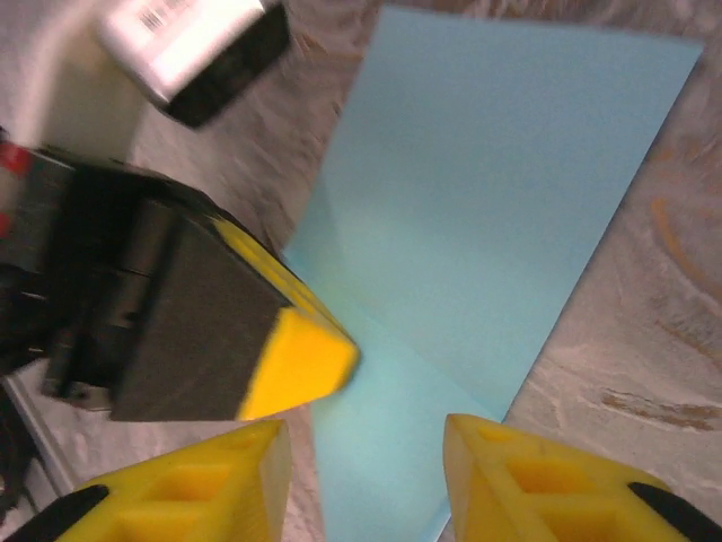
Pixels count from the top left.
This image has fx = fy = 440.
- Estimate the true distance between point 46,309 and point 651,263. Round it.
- 0.14 meters
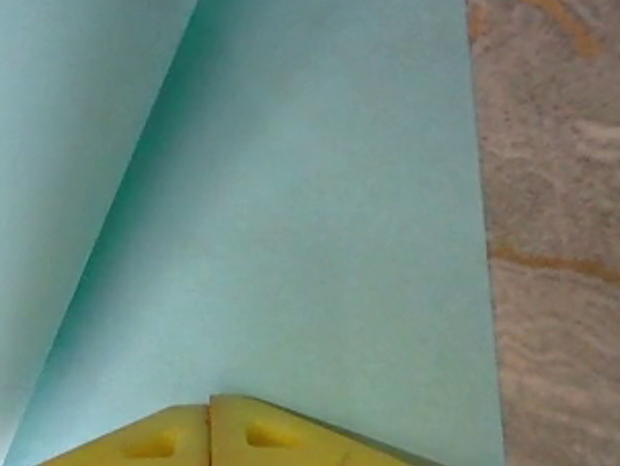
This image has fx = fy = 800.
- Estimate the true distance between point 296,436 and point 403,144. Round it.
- 0.03 meters
